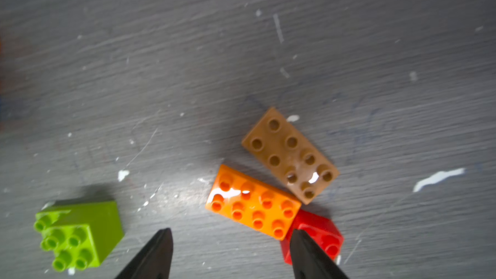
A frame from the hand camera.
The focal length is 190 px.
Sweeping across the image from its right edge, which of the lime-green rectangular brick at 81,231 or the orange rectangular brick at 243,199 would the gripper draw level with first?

The orange rectangular brick.

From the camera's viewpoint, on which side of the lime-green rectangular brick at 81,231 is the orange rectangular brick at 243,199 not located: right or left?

Left.

